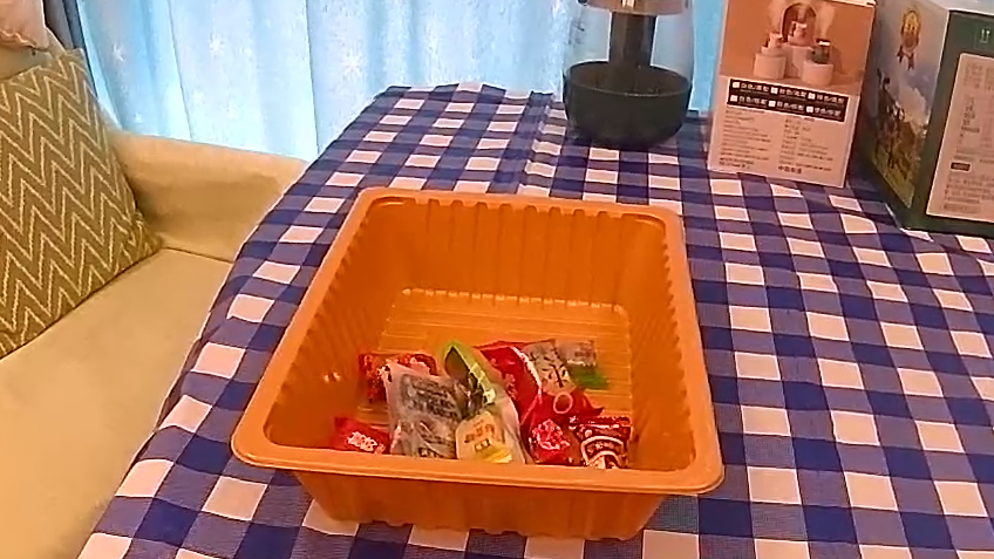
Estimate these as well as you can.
Q1. right or left: where does the orange tray at pixel (487, 515) have to go to get to the green box at pixel (967, 122)?
A1. right

Q2. Is the orange tray at pixel (487, 515) narrower than a width of 9 cm?
A2. No.

Q3. Which is it for the orange tray at pixel (487, 515) to reach the green box at pixel (967, 122): farther from the camera, or closer to it?
A3. farther

Q4. Answer right or left: where is the orange tray at pixel (487, 515) relative to the white box at pixel (791, 75) in the photo?
A4. left

Q5. in the picture, is the green box at pixel (967, 122) down or up relative to the orange tray at pixel (487, 515)?
A5. up

Q6. On the screen, to get to the orange tray at pixel (487, 515), which vertical direction does the white box at pixel (791, 75) need to take?
A6. down

Q7. The white box at pixel (791, 75) stays put while the orange tray at pixel (487, 515) is moved to it. Is that move closer to the camera or farther from the camera?
A7. farther

